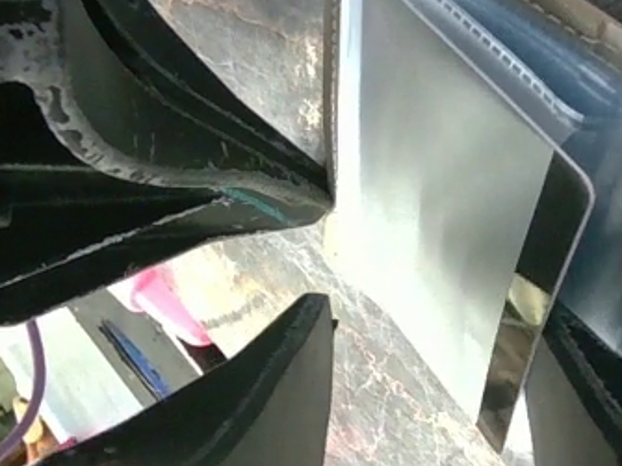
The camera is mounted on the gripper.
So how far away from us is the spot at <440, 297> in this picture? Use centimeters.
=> It's about 15.8 cm away.
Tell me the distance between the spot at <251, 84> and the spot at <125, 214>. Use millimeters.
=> 61 mm or so.
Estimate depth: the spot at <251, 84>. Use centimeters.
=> About 20.7 cm.
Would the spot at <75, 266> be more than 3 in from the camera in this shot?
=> Yes
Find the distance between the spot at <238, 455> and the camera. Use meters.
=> The spot at <238, 455> sits about 0.078 m away.
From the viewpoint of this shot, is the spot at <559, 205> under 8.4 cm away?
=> No
